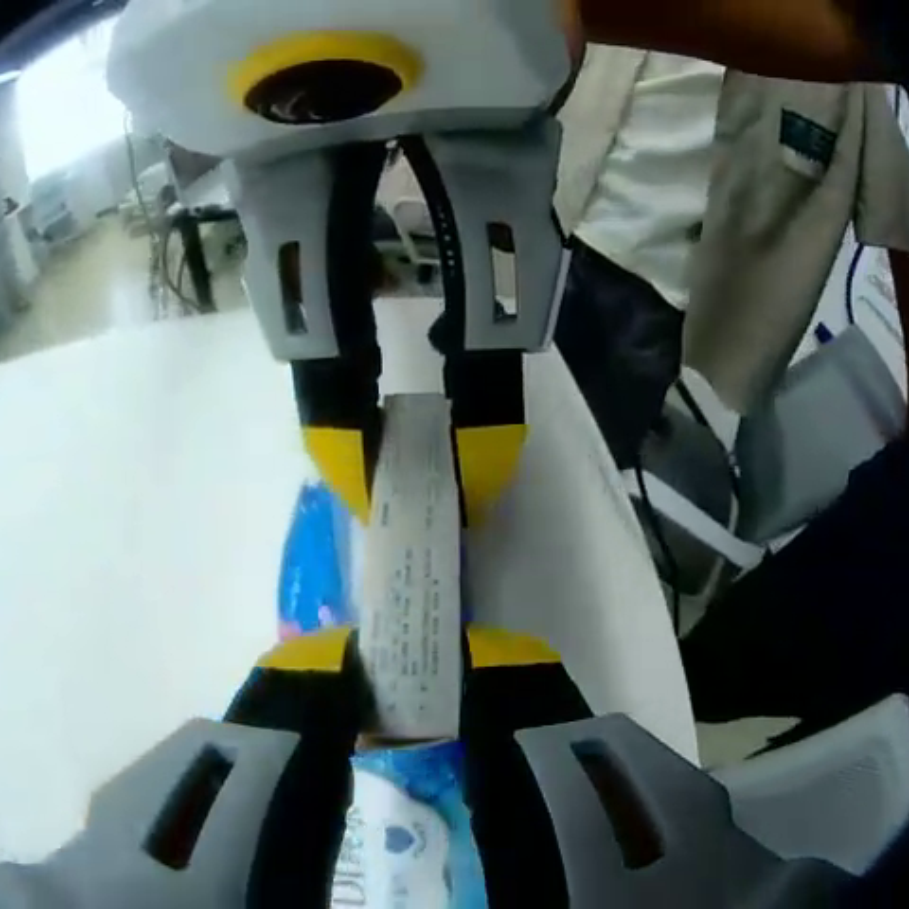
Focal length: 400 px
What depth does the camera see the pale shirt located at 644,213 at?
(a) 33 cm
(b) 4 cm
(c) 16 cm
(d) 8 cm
(a) 33 cm
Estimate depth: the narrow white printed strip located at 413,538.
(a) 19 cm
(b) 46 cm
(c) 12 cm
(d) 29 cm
(c) 12 cm
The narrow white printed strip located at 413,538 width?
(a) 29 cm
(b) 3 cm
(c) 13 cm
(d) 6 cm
(b) 3 cm
